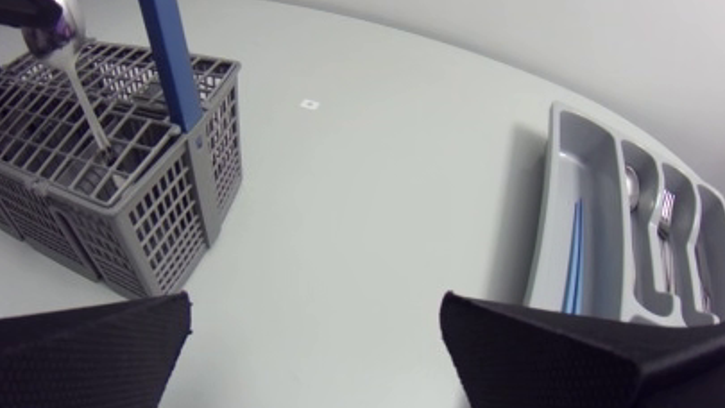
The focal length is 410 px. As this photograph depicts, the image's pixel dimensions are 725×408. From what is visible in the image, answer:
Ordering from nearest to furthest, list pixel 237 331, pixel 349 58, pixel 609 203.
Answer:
1. pixel 237 331
2. pixel 609 203
3. pixel 349 58

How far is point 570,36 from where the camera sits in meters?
0.534

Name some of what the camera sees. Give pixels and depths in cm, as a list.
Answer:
- spoon [56,22]: 11.8 cm
- fork [663,221]: 38.9 cm

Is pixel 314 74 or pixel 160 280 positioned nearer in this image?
pixel 160 280

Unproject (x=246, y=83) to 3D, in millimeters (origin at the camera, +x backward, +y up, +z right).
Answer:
(-450, 143, -135)

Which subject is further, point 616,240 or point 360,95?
point 360,95

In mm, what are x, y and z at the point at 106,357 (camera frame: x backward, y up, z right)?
(-61, -29, -47)

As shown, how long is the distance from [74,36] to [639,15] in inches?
26.55

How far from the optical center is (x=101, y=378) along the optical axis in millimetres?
59

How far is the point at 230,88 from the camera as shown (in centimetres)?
24.3

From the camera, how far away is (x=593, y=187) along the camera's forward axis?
0.409 meters

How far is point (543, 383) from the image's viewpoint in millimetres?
66

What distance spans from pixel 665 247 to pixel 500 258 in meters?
0.236

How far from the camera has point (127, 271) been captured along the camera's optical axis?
21.0 centimetres

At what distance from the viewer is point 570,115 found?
16.38 inches

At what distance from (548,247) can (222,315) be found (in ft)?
0.800

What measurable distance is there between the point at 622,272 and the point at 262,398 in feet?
0.950

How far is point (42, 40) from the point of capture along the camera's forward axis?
119 mm
